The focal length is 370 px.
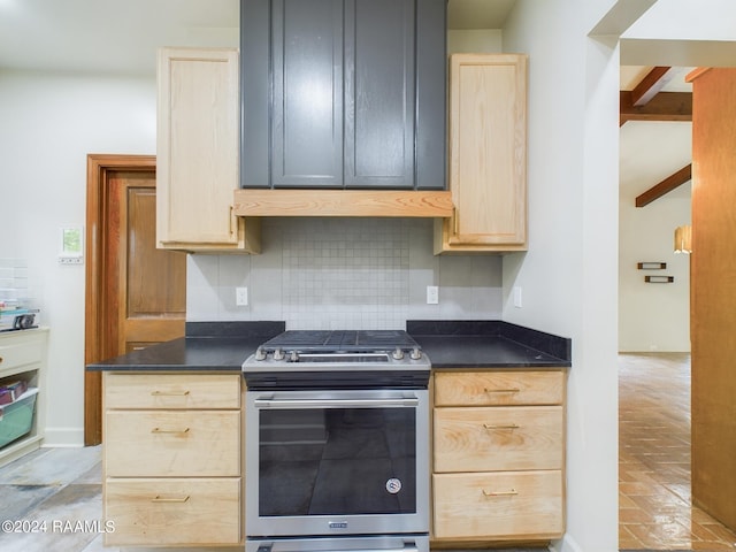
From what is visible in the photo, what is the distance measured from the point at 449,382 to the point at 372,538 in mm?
716

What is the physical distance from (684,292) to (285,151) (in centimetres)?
829

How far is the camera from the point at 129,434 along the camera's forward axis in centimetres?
154

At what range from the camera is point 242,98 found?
1815 millimetres

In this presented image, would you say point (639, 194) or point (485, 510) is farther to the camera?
point (639, 194)

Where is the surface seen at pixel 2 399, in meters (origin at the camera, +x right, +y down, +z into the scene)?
(-2.40, 0.81, 2.44)

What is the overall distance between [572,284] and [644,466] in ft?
6.12

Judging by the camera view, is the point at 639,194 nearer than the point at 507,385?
No

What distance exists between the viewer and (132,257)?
9.19 feet

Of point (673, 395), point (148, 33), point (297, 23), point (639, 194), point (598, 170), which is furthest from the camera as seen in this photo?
point (639, 194)

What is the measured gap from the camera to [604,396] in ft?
4.83

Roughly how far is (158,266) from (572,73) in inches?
111

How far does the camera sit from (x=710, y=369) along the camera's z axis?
6.59ft

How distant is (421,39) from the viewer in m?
1.83

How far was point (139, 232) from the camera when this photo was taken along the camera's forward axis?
2.81 m

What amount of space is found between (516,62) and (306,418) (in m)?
1.99

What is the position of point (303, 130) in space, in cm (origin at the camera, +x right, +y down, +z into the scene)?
(-32, -72, 183)

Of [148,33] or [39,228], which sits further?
[39,228]

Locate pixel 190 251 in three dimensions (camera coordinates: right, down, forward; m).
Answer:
(-0.98, -0.14, 2.04)

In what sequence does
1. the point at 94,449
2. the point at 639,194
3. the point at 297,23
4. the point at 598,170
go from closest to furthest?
the point at 598,170
the point at 297,23
the point at 94,449
the point at 639,194

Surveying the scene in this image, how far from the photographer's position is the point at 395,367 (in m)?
1.52

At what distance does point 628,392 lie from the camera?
4.20 metres

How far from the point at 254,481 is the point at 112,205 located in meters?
2.38
